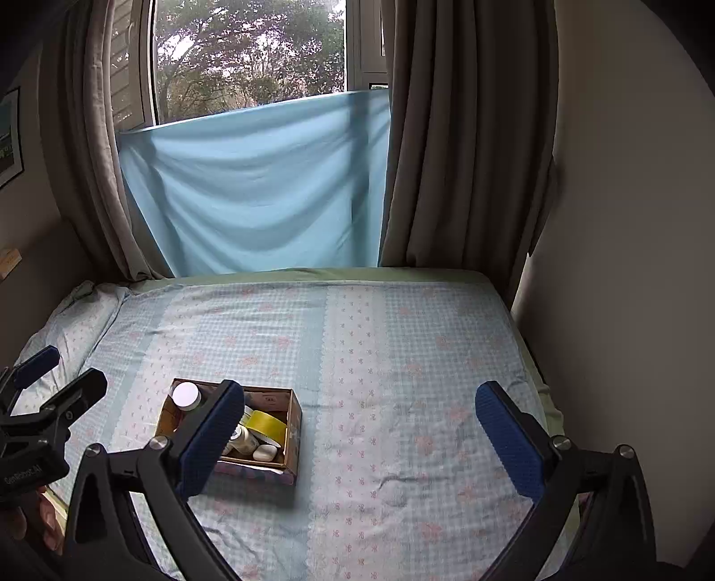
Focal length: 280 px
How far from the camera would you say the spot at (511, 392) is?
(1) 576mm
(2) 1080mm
1
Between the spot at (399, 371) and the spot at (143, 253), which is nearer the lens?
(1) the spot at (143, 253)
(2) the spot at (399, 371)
2
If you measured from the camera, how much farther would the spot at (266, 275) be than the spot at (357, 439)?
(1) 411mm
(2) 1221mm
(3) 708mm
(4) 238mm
1
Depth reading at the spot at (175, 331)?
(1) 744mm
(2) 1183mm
1
